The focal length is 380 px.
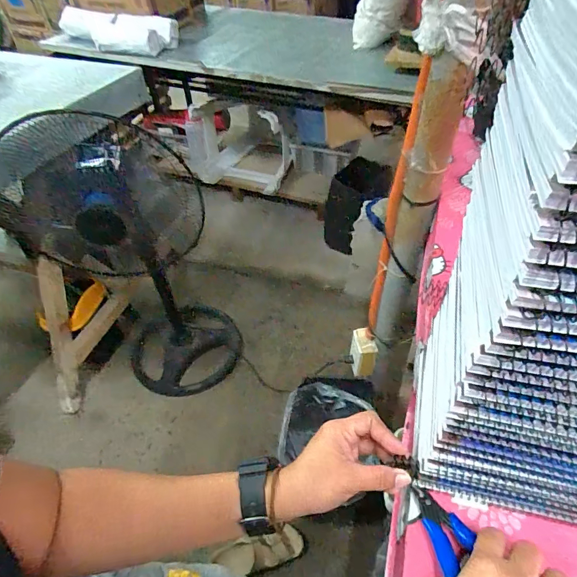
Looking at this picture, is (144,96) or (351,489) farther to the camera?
(144,96)

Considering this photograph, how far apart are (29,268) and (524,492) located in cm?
174.9

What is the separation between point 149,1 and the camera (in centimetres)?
165.0

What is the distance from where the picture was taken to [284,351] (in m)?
1.451

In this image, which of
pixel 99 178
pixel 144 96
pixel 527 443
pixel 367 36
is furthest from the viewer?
pixel 367 36

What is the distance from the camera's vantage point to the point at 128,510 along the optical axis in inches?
12.70

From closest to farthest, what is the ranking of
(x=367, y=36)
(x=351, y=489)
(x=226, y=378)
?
(x=351, y=489) → (x=226, y=378) → (x=367, y=36)

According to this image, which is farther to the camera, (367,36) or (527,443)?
(367,36)

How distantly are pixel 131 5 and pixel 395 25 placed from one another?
1116 millimetres

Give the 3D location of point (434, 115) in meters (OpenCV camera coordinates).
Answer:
(0.208, -0.244, 0.539)

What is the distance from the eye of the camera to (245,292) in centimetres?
171.8

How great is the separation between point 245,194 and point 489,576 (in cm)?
205.1

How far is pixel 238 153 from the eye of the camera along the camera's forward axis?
7.052 feet

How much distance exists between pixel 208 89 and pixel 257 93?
25.8cm

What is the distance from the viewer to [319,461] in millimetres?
317

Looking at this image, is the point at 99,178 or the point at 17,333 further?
the point at 17,333

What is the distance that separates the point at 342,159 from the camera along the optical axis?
1.979 metres

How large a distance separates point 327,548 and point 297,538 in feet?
0.281

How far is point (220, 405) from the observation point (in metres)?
1.314

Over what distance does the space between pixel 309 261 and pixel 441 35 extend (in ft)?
4.590

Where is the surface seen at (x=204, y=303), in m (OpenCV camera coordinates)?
(-0.347, 0.069, 1.585)

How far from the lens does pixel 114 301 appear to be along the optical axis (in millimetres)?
1422

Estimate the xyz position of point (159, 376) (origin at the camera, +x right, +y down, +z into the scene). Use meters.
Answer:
(-0.467, 0.325, 1.387)
